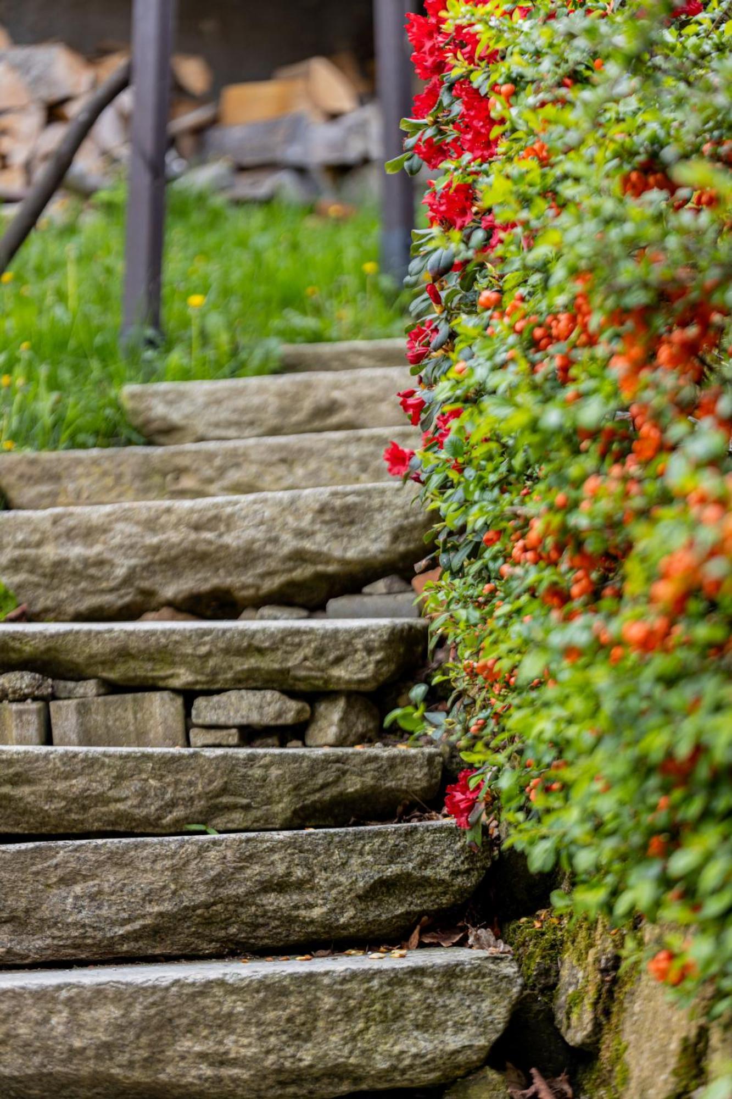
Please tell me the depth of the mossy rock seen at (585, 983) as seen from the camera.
Roughly 2.31m.

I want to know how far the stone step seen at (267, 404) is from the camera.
That's 3.54m.

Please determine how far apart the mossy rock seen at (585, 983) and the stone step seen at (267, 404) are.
It's about 1.63m.

